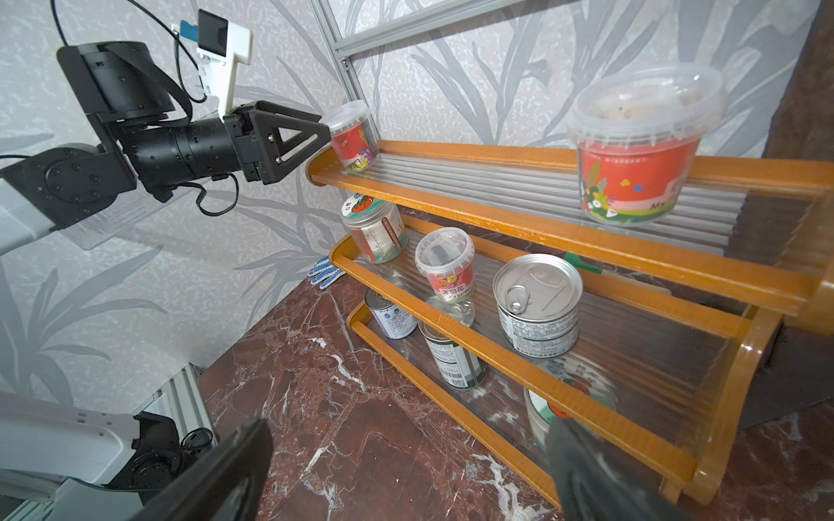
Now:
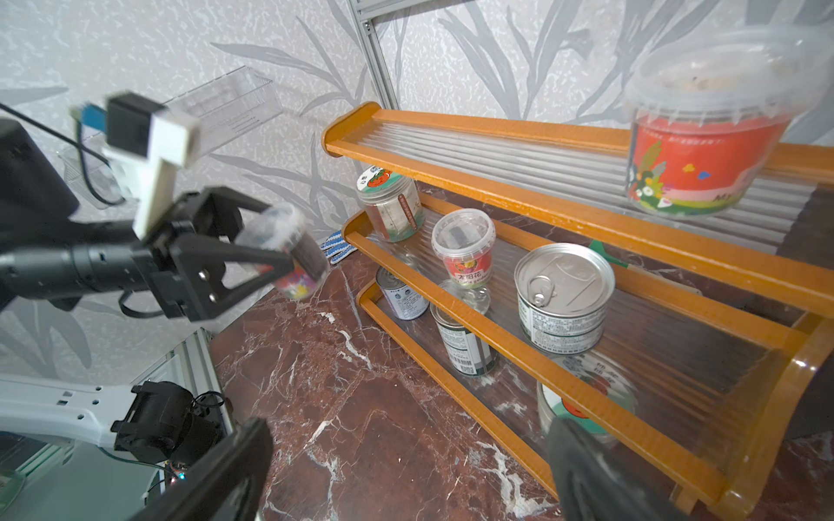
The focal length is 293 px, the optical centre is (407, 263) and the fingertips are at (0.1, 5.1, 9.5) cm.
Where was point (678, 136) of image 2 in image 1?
[612, 157]
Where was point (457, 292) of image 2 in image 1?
[443, 307]
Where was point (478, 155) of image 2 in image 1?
[452, 178]
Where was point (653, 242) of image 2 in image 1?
[604, 248]
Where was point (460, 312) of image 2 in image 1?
[446, 326]
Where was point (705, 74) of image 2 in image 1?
[629, 105]
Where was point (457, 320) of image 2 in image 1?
[444, 334]
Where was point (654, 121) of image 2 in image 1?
[591, 146]
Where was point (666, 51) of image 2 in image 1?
[599, 86]
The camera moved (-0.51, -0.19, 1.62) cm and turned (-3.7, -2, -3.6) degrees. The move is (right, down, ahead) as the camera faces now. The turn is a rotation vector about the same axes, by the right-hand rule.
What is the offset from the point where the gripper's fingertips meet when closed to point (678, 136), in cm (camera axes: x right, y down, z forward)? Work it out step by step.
Same point in image 1: (612, 157)
Lens distortion: small
Without the rotation = (612, 157) rotated by (3.7, 2, 3.6) degrees = (640, 146)
Shift in x = 640 - 678 = -38 px
Pixels from centre = 640 - 407 = 233 px
Depth = (focal length * move right - pixels from centre * move ahead) / shift = (293 * (-0.51) - 233 * 1.62) / (-38) = (-149.43 - 377.46) / (-38) = -526.89 / (-38) = 13.9 cm
Right of the camera ~ 12.9 cm
Down from the camera ~ -5.6 cm
From the fingertips = (right, down, depth) - fingertips = (12.9, -5.6, 13.9) - (0.1, 5.1, 9.5) = (12.8, -10.7, 4.4) cm
Would closing now pinch that exact spot? no
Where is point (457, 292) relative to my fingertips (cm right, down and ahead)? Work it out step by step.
Same point in image 1: (443, 307)
Lens distortion: small
Without the rotation = (443, 307) rotated by (3.7, 2, 3.6) degrees = (451, 290)
Shift in x = 451 - 457 = -6 px, too small to triangulate
Depth by eye ~ 35.3 cm
Right of the camera ~ 6.0 cm
Down from the camera ~ 3.3 cm
From the fingertips = (right, down, depth) - fingertips = (6.0, 3.3, 35.3) - (0.1, 5.1, 9.5) = (5.9, -1.8, 25.8) cm
Would closing now pinch that exact spot? no
